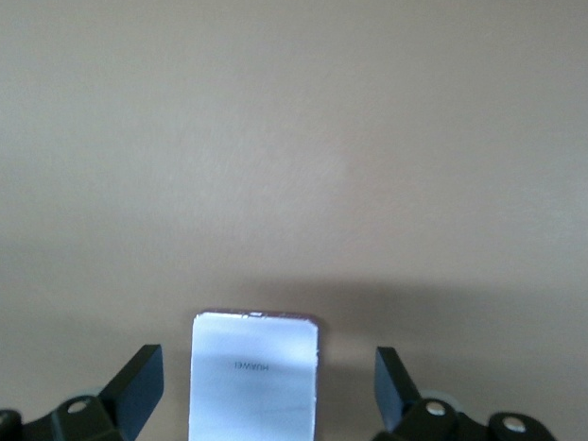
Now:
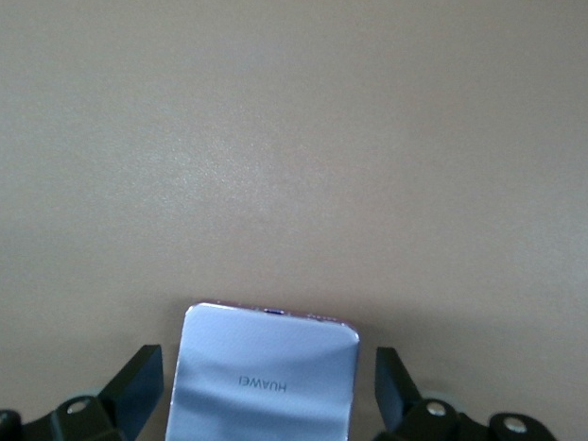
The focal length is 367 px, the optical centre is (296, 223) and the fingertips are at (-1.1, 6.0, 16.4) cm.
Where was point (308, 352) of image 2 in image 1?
[281, 342]
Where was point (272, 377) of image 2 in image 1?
[258, 361]
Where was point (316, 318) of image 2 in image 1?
[286, 316]
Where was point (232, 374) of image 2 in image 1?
[230, 360]
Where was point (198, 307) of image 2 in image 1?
[202, 316]
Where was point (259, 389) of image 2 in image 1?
[249, 370]
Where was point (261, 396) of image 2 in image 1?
[251, 375]
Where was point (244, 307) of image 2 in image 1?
[234, 312]
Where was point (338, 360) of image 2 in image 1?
[303, 346]
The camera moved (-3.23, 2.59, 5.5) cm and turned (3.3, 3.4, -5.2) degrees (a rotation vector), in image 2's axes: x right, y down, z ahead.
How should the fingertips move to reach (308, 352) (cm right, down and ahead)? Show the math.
In image 1: (281, 342)
Lens distortion: small
With the camera's turn undone = (281, 342) rotated by (-3.3, -3.4, 5.2) degrees = (247, 364)
Shift in x = 247 - 308 = -61 px
Pixels from centre = 247 - 296 = -49 px
Depth = (focal length * move right - pixels from centre * move ahead) / shift = (367 * (-3.23) - (-49) * 5.5) / (-61) = (-1185.41 - (-269.5)) / (-61) = -915.91 / (-61) = 15.0 cm
Right of the camera = (x - centre x) * depth / focal length = (308 - 296) * 15.0 / 367 = 0.5 cm
Down from the camera = (y - centre y) * depth / focal length = (352 - 223) * 15.0 / 367 = 5.3 cm
Offset = (right, down, depth) - fingertips = (0.5, 5.3, 15.0) - (-1.1, 6.0, 16.4) = (1.6, -0.7, -1.4) cm
If I closed now, would that point be between the fingertips? yes
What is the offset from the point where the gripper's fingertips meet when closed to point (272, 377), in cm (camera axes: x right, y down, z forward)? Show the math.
In image 1: (258, 361)
Lens distortion: small
With the camera's turn undone = (258, 361) rotated by (-3.3, -3.4, 5.2) degrees = (221, 382)
Shift in x = 221 - 272 = -51 px
Pixels from centre = 221 - 296 = -75 px
Depth = (focal length * move right - pixels from centre * move ahead) / shift = (367 * (-3.23) - (-75) * 5.5) / (-51) = (-1185.41 - (-412.5)) / (-51) = -772.91 / (-51) = 15.2 cm
Right of the camera = (x - centre x) * depth / focal length = (272 - 296) * 15.2 / 367 = -1.0 cm
Down from the camera = (y - centre y) * depth / focal length = (377 - 223) * 15.2 / 367 = 6.4 cm
Offset = (right, down, depth) - fingertips = (-1.0, 6.4, 15.2) - (-1.1, 6.0, 16.4) = (0.1, 0.4, -1.2) cm
If I closed now, would that point be between the fingertips? yes
